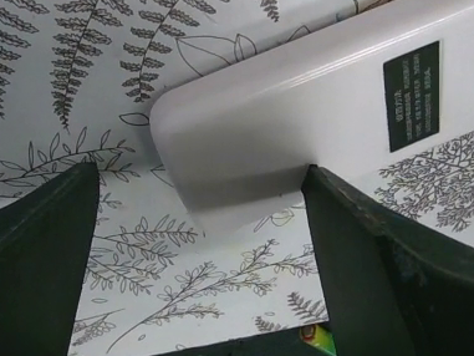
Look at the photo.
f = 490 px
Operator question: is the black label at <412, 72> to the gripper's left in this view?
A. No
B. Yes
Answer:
A
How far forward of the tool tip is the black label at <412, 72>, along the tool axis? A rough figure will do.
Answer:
15 mm
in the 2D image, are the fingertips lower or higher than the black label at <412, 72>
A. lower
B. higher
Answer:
A
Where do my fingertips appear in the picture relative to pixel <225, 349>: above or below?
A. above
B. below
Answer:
A
